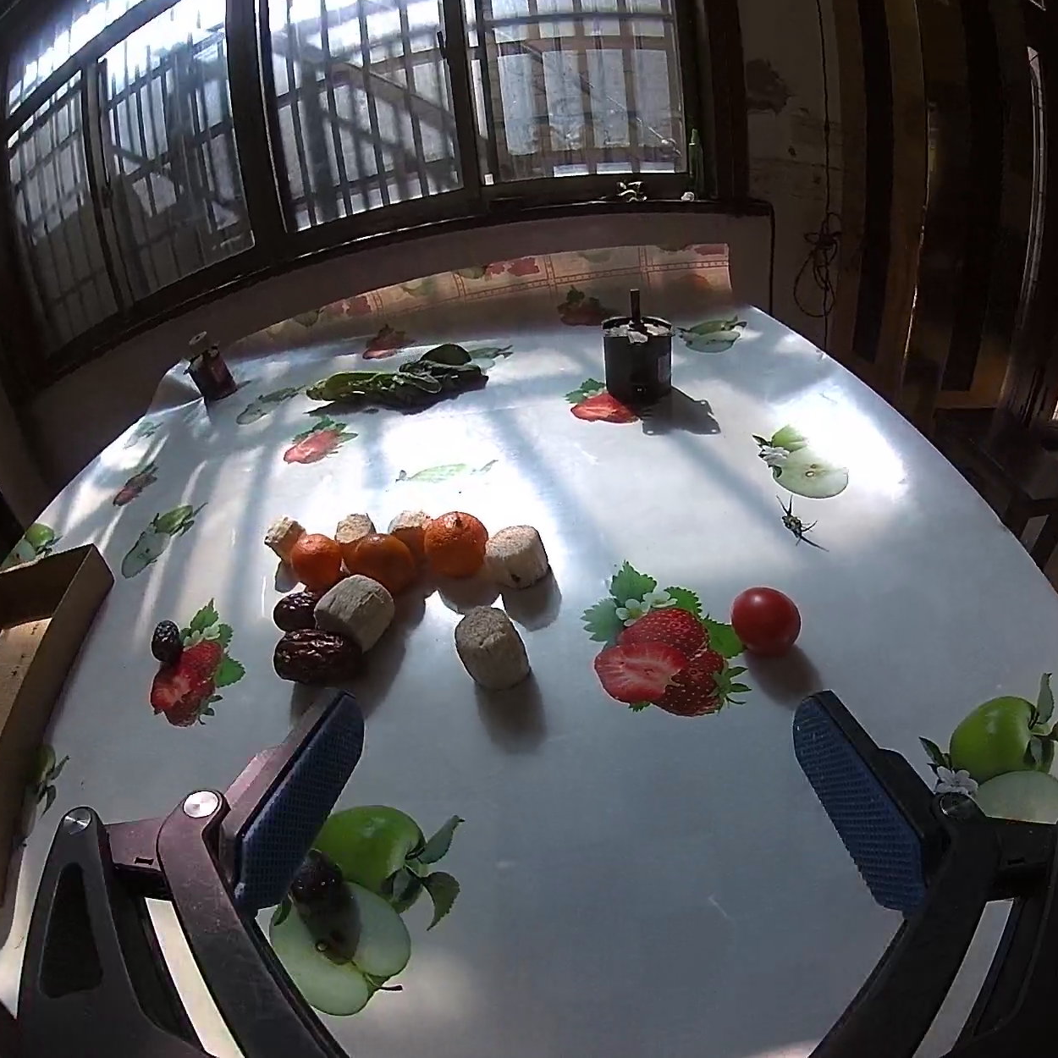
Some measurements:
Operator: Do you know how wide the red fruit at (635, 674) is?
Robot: To grasp the red fruit at (635, 674), the gripper must open about 3.6 cm.
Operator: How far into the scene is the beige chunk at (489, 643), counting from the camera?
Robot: Measured from the camera, the beige chunk at (489, 643) is 20.5 cm away.
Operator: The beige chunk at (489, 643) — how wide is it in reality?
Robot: The beige chunk at (489, 643) is roughly 2.6 cm across.
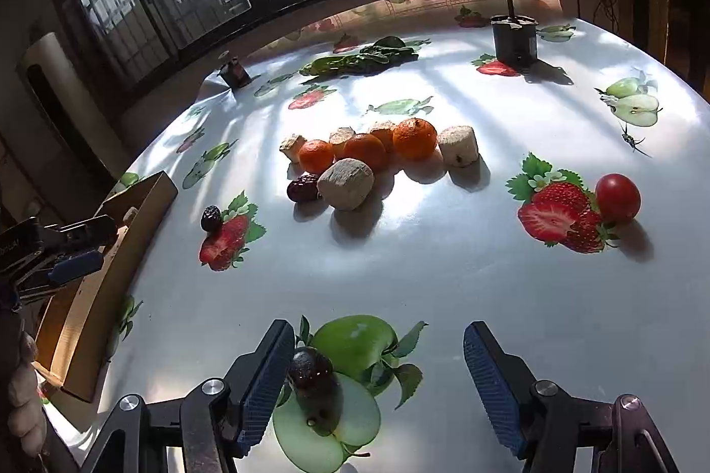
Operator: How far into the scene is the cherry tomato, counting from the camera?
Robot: Measured from the camera, the cherry tomato is 14.5 cm away.
